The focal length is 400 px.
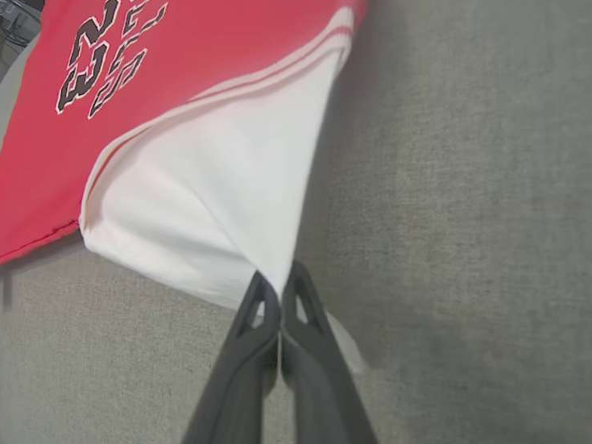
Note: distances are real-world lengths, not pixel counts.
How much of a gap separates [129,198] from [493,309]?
0.140 m

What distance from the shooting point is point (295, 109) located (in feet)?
0.449

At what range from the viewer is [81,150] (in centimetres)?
24.1

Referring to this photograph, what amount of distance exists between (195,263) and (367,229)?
0.065 meters

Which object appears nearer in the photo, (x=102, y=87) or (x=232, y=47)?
(x=232, y=47)

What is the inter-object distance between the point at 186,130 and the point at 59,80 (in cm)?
23.9

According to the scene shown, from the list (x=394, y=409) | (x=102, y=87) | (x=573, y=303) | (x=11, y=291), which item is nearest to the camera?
(x=573, y=303)

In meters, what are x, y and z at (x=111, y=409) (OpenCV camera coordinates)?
(-0.092, 0.094, 0.197)

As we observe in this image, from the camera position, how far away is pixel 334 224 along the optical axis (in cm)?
14.0

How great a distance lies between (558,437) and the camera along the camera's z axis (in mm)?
97

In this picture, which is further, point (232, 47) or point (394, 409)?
point (232, 47)

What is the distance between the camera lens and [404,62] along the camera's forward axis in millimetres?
136

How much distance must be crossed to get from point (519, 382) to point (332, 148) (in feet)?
0.294

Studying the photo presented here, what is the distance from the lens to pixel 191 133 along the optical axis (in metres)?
0.160

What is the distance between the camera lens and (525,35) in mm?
116

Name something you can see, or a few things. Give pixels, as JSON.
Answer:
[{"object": "garment", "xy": [212, 191]}]

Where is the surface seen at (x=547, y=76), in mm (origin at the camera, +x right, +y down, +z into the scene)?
(69, -40, 110)

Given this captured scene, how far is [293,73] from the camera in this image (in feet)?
0.465
